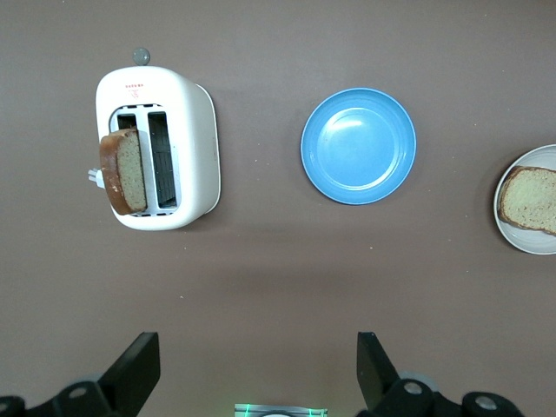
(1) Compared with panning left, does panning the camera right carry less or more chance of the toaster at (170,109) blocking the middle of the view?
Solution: less
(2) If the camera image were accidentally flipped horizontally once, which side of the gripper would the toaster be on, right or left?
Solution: right
